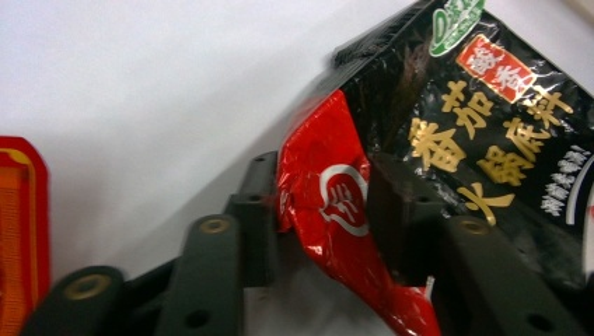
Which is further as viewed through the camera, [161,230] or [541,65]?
[541,65]

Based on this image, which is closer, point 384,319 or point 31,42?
point 384,319

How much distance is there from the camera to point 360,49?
0.11 meters

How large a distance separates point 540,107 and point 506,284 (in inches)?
4.30

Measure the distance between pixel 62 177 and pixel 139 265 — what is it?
0.04 metres

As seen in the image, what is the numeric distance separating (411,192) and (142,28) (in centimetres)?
12.3

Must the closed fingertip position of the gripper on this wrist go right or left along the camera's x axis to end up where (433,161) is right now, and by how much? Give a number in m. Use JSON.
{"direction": "right", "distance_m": 0.039}

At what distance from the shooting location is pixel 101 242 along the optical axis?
9.5 centimetres

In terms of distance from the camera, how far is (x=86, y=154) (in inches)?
4.07

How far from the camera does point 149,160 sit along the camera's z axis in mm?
107

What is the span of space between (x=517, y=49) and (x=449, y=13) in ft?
0.12

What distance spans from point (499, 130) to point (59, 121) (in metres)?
0.17

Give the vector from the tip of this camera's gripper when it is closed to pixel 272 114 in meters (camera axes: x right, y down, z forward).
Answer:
(-0.020, -0.029, 0.010)

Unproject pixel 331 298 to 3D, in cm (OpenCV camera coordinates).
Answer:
(1.2, 4.5, 10.6)

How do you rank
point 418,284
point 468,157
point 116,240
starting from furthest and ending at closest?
1. point 468,157
2. point 116,240
3. point 418,284

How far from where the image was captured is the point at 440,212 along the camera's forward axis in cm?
7.0

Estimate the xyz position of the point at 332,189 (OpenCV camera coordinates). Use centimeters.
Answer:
(1.0, 0.6, 8.4)

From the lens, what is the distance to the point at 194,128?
4.52 inches

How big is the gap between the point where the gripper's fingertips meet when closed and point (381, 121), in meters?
0.03

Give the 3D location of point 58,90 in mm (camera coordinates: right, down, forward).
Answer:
(-86, -28, 109)

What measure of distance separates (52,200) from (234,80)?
7.6 centimetres

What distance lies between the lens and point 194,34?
0.423 ft

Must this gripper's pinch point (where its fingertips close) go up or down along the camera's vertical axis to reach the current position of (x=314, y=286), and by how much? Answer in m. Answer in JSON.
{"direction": "down", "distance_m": 0.034}

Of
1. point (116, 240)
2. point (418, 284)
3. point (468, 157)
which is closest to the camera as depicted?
point (418, 284)

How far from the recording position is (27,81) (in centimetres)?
10.7

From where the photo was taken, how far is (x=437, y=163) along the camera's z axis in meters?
0.11
